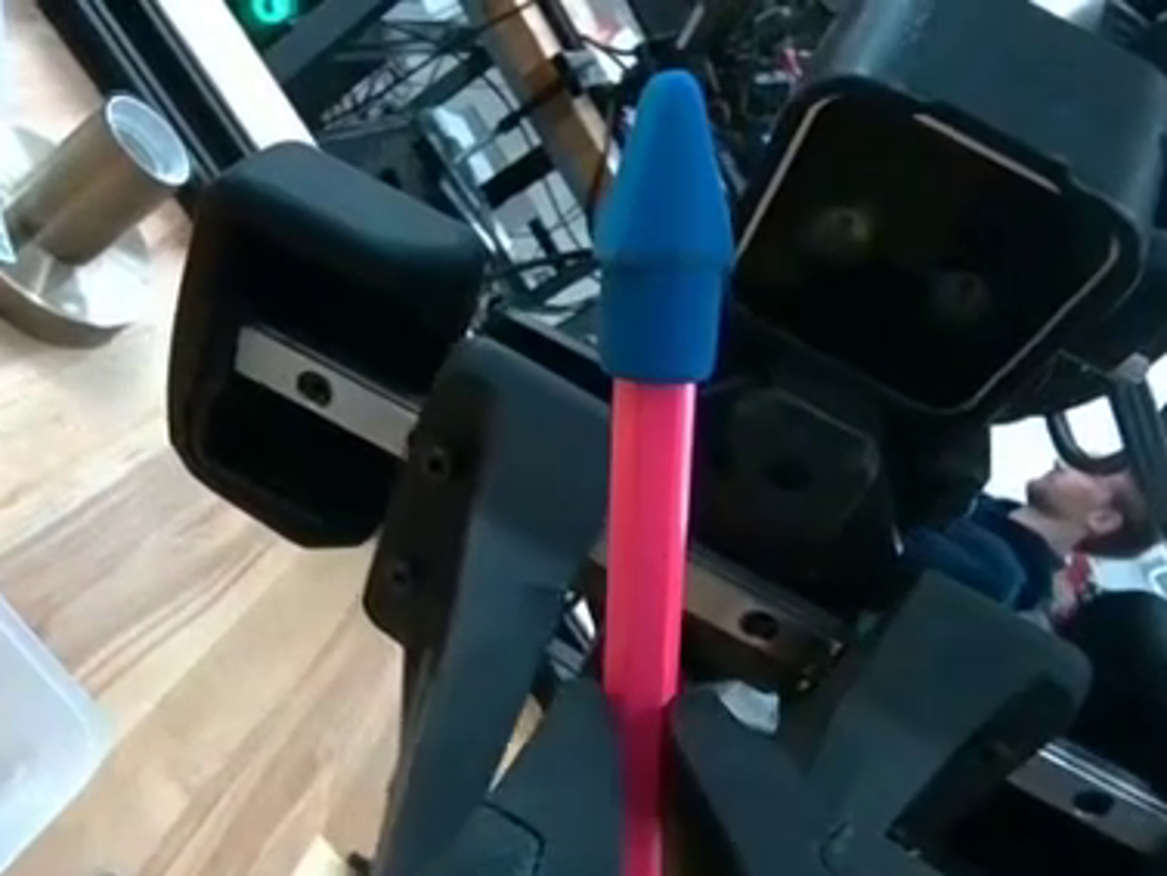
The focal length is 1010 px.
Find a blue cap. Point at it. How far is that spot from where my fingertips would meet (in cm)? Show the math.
Where the fingertips would meet: pixel (657, 742), depth ≈ 11.0 cm
Blue cap: pixel (663, 236), depth ≈ 8.3 cm
Forward = object depth - fingertip depth = 8.3 - 11.0 = -2.7 cm
Right of the fingertips ≈ -0.2 cm
Down from the fingertips ≈ -4.6 cm
Distance = √(forward² + right² + down²) = √((-2.7)² + (-0.2)² + (-4.6)²) = 5.3 cm
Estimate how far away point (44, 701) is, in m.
0.312
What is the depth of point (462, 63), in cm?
237.2
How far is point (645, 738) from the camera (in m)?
0.100
